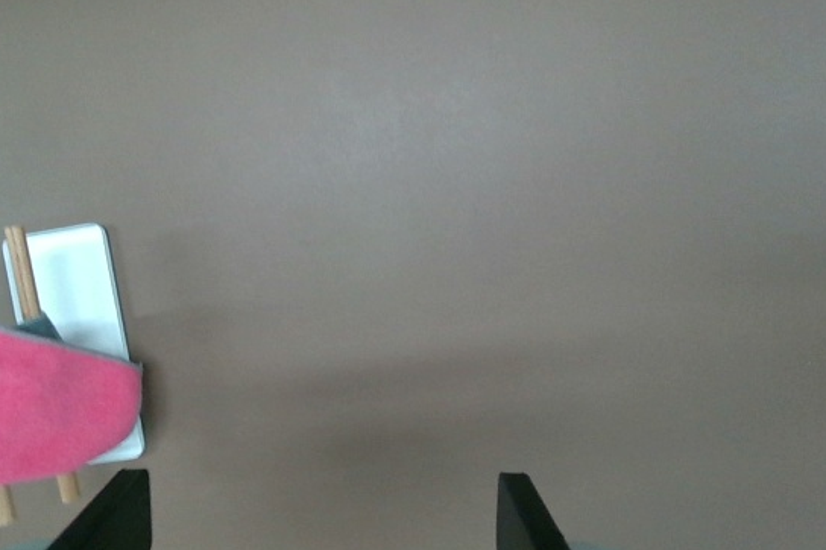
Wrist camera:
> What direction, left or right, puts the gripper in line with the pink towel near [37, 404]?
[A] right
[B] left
B
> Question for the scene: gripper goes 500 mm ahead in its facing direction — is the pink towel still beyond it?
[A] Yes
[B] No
B
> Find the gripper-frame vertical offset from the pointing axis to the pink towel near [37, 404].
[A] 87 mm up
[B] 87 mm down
B
